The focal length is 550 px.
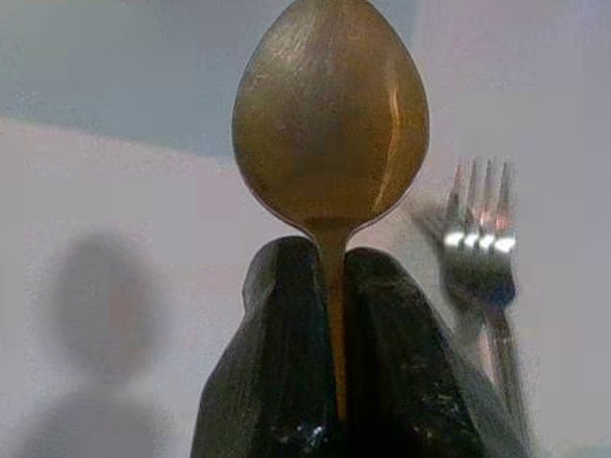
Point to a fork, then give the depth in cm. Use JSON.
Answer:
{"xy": [484, 257], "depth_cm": 19.2}

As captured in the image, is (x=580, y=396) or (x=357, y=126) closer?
(x=357, y=126)

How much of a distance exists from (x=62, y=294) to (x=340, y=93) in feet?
0.406

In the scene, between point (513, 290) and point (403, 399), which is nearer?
point (403, 399)

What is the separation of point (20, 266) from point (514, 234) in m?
0.180

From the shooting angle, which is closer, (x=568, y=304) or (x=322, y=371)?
(x=322, y=371)

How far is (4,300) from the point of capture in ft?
0.594

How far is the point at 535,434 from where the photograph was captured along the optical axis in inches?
5.89

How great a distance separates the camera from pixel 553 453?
14.6 centimetres

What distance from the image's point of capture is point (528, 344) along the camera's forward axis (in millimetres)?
171

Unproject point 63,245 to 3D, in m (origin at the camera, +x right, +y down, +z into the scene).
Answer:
(-0.091, 0.006, 0.200)

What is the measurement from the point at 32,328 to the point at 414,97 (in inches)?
5.44

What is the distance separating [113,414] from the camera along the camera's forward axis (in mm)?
150

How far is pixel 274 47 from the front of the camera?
0.125m

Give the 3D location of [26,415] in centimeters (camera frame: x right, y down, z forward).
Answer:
(-7.9, 5.2, 14.9)

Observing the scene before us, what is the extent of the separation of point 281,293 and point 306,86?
0.059 metres

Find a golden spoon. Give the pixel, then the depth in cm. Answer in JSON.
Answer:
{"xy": [331, 114], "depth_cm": 11.6}

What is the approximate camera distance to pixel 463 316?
17.8 centimetres

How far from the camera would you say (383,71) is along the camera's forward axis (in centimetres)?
11.9
